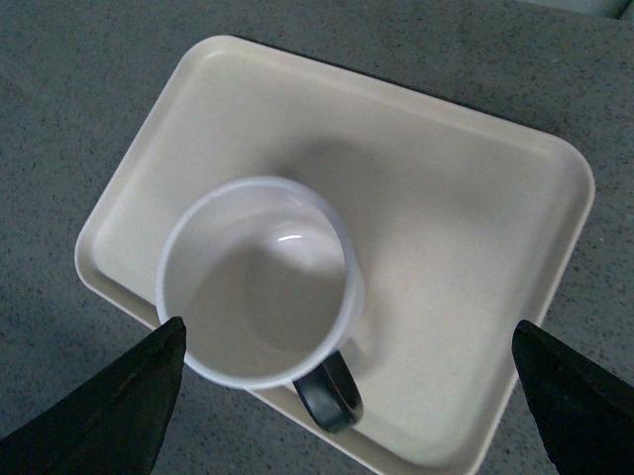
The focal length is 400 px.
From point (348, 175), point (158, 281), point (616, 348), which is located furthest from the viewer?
point (348, 175)

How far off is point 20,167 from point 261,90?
0.712 feet

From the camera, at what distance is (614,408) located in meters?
0.070

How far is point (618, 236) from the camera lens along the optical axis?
215 millimetres

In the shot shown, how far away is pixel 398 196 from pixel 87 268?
22.5cm

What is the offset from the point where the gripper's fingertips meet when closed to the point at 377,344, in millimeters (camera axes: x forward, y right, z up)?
(128, 27, -37)

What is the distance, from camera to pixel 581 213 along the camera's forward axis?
0.715 ft

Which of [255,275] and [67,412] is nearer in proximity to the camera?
[67,412]

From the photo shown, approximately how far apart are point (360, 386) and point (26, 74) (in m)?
0.398

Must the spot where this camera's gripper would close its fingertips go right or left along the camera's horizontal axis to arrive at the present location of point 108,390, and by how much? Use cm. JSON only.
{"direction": "left", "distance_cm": 4.6}

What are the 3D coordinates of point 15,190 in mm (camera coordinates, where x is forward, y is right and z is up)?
(323, -250, 43)

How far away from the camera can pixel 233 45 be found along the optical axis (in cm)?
30.4

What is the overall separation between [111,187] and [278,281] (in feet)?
0.486

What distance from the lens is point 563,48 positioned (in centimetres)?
25.0

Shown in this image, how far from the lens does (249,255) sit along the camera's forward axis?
10.04 inches

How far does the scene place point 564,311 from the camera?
212 millimetres

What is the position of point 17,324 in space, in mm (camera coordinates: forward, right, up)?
(290, -223, -61)

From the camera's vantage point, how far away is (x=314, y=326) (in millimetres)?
239

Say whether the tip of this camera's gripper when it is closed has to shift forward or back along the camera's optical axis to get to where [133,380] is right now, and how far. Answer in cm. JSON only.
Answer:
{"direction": "back", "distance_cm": 2.5}

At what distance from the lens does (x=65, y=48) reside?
0.355 m

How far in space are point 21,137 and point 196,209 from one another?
269 millimetres

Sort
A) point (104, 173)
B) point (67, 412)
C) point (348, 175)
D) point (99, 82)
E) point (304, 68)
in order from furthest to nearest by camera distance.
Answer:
point (99, 82), point (104, 173), point (304, 68), point (348, 175), point (67, 412)

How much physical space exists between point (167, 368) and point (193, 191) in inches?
8.36

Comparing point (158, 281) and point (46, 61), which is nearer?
point (158, 281)

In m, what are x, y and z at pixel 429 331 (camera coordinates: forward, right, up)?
(0.224, 0.064, -0.051)

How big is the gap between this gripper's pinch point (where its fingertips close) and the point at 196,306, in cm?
11.5
